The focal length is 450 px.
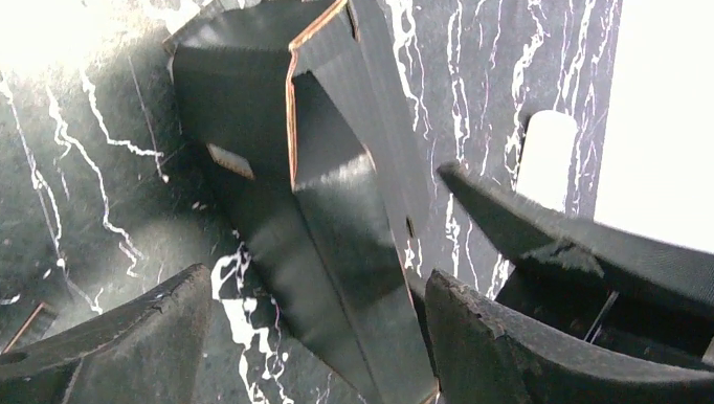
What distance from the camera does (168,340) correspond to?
0.335 ft

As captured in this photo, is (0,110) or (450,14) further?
(450,14)

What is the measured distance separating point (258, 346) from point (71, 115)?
137mm

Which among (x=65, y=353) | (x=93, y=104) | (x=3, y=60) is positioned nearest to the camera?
(x=65, y=353)

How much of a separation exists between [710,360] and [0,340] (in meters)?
0.249

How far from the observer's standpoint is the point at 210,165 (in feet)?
0.559

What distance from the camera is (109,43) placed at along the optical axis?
150 millimetres

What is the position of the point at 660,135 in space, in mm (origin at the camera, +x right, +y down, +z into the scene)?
(359, -78, 564)

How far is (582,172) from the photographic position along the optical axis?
0.543 metres

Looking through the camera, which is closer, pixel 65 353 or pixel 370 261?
pixel 65 353

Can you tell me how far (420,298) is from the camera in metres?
0.177

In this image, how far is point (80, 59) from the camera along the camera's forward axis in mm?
144

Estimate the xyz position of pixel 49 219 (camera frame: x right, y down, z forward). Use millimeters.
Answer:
(-104, 6, 145)

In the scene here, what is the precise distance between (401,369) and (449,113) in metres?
0.191

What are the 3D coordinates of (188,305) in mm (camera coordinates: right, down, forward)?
(-46, 28, 119)

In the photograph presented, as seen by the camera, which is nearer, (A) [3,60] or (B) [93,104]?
(A) [3,60]

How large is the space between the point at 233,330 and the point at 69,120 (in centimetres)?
11.7

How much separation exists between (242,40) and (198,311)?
84 mm

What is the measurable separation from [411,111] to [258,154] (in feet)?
0.532

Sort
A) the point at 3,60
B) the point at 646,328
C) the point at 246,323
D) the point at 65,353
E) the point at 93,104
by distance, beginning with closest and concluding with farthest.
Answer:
1. the point at 65,353
2. the point at 3,60
3. the point at 93,104
4. the point at 646,328
5. the point at 246,323

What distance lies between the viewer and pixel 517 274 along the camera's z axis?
0.761ft

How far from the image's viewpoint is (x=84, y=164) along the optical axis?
150 mm

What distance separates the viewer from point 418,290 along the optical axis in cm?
17.9
